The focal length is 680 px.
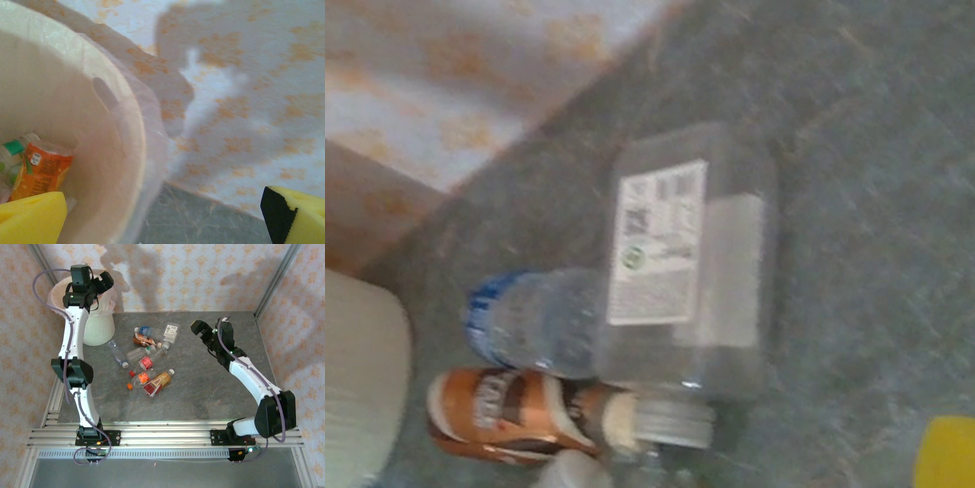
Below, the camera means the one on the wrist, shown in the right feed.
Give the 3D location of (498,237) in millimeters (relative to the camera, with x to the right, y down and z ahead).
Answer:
(-129, -5, 567)

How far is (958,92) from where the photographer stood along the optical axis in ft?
1.088

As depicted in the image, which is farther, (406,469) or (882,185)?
(406,469)

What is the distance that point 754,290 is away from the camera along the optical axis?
346mm

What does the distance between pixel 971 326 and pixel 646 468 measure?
0.182 meters

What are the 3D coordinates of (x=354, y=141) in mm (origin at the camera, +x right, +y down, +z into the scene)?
(-262, -90, 574)

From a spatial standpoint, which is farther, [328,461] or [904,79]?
[328,461]

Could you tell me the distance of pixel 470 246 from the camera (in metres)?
0.593

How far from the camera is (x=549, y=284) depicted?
15.56 inches

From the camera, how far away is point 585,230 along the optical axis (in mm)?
490

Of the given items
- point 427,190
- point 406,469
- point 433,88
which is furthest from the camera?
point 427,190

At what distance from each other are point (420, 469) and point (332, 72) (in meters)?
0.327

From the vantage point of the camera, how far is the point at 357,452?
1.837 feet

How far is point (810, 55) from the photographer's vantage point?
0.397 metres

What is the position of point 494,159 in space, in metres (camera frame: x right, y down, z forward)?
(-0.142, -0.077, 0.607)

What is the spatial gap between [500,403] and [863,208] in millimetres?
236

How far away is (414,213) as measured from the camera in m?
0.674

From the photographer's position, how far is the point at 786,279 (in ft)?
1.207

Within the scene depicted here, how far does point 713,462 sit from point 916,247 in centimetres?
14.9

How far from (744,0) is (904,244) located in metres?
0.205

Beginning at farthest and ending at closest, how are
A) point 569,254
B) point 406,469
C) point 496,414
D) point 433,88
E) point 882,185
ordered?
point 406,469 → point 433,88 → point 569,254 → point 496,414 → point 882,185

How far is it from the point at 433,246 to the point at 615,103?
0.816ft

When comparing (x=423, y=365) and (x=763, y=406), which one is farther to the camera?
(x=423, y=365)
